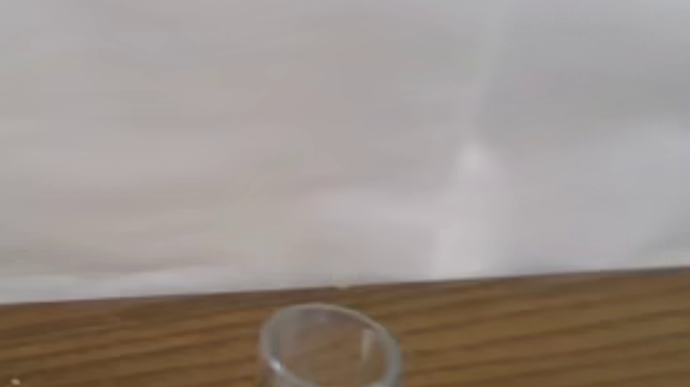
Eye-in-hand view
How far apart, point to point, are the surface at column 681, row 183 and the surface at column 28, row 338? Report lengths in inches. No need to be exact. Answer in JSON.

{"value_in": 9}

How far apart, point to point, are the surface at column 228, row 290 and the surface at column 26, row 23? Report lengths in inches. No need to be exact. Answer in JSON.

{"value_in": 5}

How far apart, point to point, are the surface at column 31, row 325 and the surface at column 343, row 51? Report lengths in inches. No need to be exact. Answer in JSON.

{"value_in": 6}

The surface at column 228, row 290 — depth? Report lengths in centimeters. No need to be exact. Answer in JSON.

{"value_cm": 30}

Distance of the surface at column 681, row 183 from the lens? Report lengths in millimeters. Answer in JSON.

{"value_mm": 322}

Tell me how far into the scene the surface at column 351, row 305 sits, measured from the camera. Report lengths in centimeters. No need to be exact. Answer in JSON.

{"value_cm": 30}

